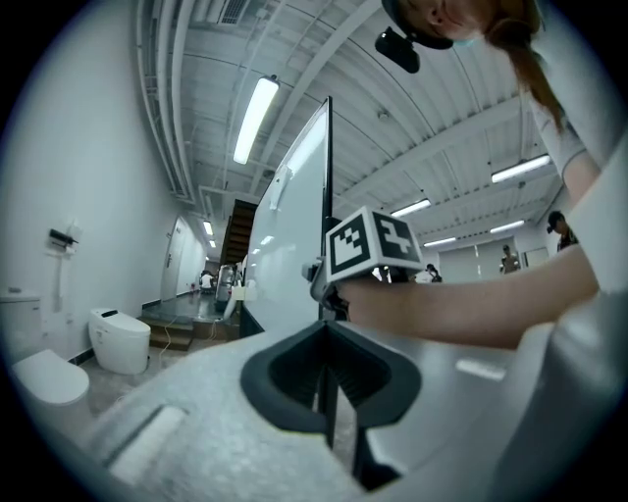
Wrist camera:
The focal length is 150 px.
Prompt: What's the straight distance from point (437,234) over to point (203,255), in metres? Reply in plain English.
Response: I get 7.40 metres.

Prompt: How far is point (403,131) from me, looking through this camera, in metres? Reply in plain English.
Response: 1.37 metres from the camera.

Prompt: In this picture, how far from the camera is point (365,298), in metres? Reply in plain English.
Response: About 0.14 metres from the camera.

